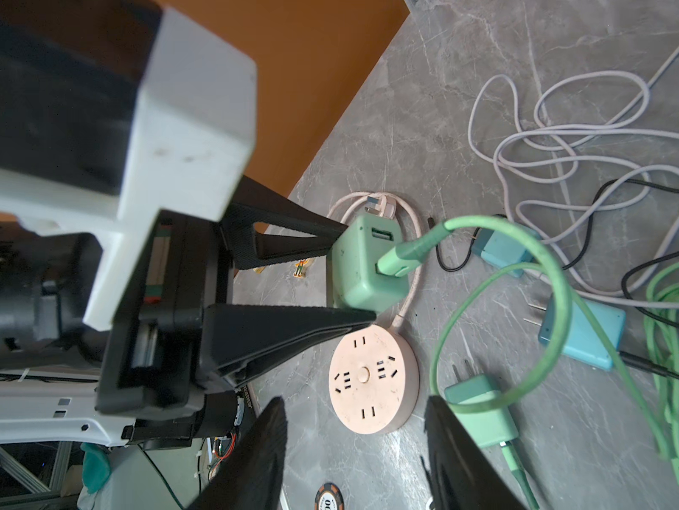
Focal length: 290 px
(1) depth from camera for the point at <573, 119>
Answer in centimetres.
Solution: 27.4 cm
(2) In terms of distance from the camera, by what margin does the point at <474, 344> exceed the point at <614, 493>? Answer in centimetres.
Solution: 8.7 cm
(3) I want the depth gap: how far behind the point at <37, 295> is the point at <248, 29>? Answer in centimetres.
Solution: 38.8 cm
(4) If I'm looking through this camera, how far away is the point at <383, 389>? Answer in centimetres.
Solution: 28.4 cm
